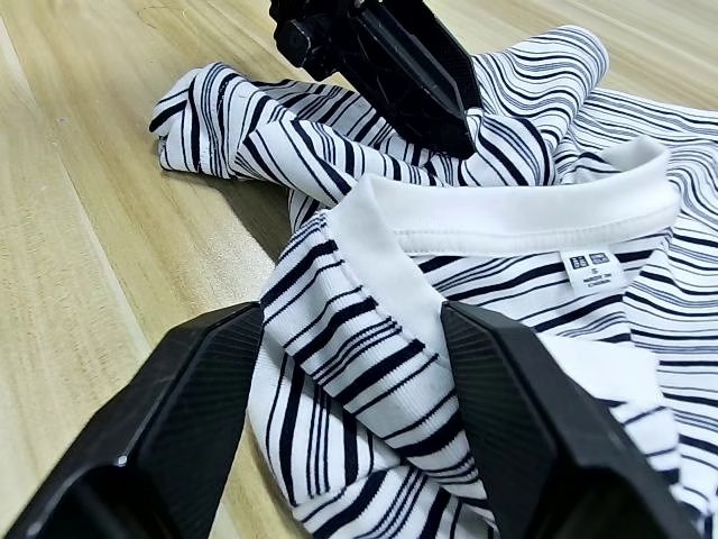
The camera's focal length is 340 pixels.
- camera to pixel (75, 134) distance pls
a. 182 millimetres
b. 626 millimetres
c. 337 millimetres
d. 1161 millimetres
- a.
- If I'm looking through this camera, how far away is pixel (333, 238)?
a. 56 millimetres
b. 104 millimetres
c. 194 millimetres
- b.
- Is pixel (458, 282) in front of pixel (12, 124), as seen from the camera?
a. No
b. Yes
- b.
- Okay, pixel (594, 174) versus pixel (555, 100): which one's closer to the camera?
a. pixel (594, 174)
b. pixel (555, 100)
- a.
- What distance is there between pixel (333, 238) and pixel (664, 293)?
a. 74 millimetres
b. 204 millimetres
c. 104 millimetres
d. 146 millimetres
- d.
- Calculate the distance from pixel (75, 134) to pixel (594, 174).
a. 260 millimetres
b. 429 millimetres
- a.
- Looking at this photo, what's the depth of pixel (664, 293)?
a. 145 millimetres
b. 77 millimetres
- a.
